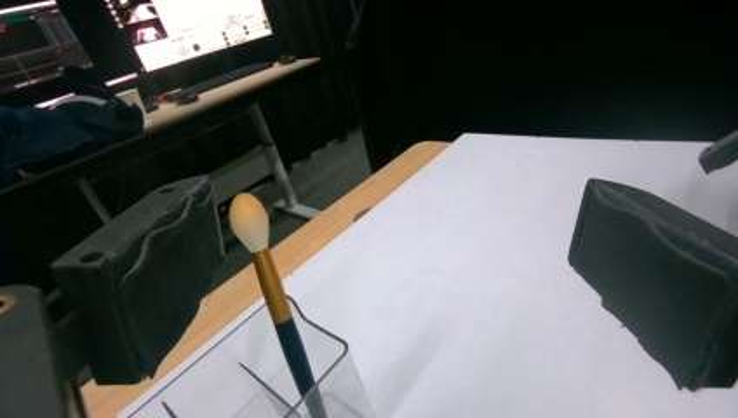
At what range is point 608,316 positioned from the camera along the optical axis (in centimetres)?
28.7

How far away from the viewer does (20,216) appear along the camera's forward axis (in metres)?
1.50

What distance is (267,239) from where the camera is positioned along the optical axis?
23.0 cm

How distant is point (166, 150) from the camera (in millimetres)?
1756

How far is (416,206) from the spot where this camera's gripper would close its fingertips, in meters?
0.39

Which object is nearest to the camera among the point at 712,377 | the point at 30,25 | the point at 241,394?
the point at 712,377

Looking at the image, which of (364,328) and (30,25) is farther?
(30,25)

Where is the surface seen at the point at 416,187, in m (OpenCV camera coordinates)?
(0.068, -0.031, 0.539)

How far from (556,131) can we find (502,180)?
0.80 meters

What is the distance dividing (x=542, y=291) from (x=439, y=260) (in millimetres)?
104

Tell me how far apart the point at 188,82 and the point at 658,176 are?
174.6 cm

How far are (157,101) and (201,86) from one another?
6.68 inches

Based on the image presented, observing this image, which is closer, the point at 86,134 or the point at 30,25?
the point at 86,134

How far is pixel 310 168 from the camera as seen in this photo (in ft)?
8.02

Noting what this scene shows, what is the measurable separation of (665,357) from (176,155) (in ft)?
6.56

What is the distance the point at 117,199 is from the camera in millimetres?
1626

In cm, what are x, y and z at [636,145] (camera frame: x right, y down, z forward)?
(34.9, -8.4, 49.0)

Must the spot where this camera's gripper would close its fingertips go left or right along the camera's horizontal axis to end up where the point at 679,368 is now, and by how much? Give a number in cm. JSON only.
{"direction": "right", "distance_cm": 4.8}

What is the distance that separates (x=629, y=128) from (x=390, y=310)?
3.206 ft

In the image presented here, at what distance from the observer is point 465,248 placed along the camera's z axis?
1.306 feet

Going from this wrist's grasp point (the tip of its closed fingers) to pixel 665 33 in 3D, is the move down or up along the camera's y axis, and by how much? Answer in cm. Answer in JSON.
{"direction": "up", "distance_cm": 38.8}

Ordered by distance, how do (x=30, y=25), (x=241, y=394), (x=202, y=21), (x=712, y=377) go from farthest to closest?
(x=202, y=21), (x=30, y=25), (x=241, y=394), (x=712, y=377)

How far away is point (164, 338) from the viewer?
7.1 centimetres

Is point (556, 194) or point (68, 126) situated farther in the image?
point (68, 126)

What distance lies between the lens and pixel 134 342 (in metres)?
0.06

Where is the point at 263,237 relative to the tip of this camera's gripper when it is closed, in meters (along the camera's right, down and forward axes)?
(-0.068, 0.022, 0.120)

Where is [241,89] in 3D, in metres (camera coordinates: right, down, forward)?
(-0.405, -0.378, 1.192)
